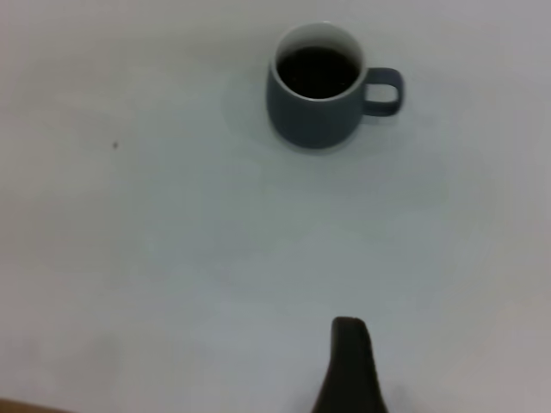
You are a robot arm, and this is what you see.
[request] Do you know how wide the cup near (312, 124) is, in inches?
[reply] 3.9in.
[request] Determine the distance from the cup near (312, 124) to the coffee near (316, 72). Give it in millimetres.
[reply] 61mm.
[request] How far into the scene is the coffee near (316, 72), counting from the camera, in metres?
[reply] 0.495m.
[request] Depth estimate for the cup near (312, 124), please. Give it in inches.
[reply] 18.3in.
